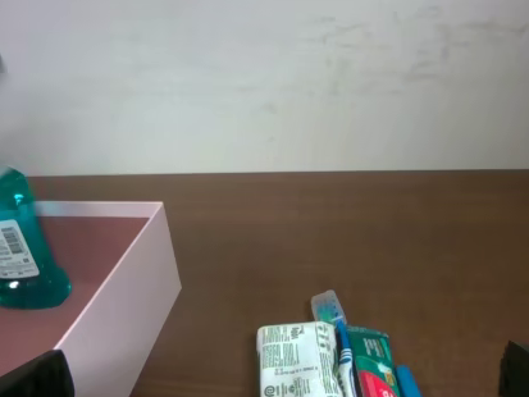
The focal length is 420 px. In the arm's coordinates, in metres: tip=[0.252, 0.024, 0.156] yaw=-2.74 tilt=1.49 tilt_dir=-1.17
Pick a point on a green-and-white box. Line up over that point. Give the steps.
Green-and-white box: pixel (300, 383)
Where the gripper would land: below the image
Offset right in the image ≈ 0.011 m
Offset up in the image ≈ 0.110 m
Image right, in the arm's axes = (cos(yaw), sin(yaw)) = (cos(-2.74), sin(-2.74)) = (-0.920, -0.391)
Image up, in the arm's axes = (-sin(yaw), cos(yaw)) = (0.391, -0.920)
Move = offset right * image right + offset up * image up = 0.011 * (-0.920, -0.391) + 0.110 * (0.391, -0.920) = (0.033, -0.106) m
Target = tip + move = (0.252, 0.024) + (0.033, -0.106) = (0.285, -0.082) m
Length of the move = sqrt(0.033^2 + (-0.106)^2) = 0.111 m
Lined up to begin with (within 0.02 m)? 0.111 >= 0.02, so no
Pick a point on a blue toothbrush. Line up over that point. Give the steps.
Blue toothbrush: pixel (347, 373)
Where the gripper would land: below the image
Offset right in the image ≈ 0.044 m
Offset up in the image ≈ 0.129 m
Image right, in the arm's axes = (cos(yaw), sin(yaw)) = (cos(-2.74), sin(-2.74)) = (-0.920, -0.391)
Image up, in the arm's axes = (-sin(yaw), cos(yaw)) = (0.391, -0.920)
Move = offset right * image right + offset up * image up = 0.044 * (-0.920, -0.391) + 0.129 * (0.391, -0.920) = (0.010, -0.136) m
Target = tip + move = (0.252, 0.024) + (0.010, -0.136) = (0.262, -0.112) m
Length of the move = sqrt(0.010^2 + (-0.136)^2) = 0.136 m
Lined up to begin with (within 0.02 m)? 0.136 >= 0.02, so no
